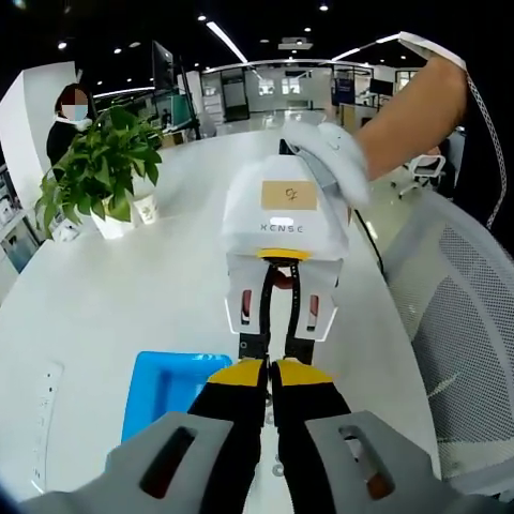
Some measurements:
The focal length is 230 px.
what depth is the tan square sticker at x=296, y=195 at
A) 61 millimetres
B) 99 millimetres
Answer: B
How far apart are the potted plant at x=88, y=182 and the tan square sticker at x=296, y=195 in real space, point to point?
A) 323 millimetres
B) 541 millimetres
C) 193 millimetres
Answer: B
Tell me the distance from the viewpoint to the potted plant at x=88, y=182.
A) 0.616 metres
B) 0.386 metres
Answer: B
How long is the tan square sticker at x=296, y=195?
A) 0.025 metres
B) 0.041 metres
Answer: A
